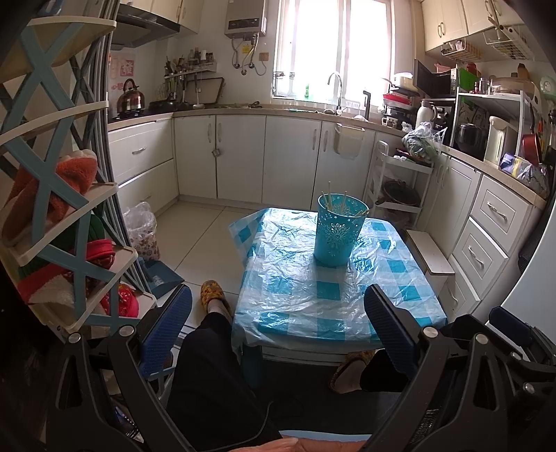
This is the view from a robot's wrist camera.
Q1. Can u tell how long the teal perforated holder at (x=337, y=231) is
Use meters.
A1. Somewhere around 0.197 m.

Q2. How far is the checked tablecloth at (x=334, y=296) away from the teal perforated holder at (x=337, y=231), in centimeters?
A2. That's roughly 14.8 cm.

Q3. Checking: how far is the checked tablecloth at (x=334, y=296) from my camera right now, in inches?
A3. Estimated at 17.7 in.

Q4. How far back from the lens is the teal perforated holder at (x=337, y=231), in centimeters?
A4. Looks like 48.3 cm.

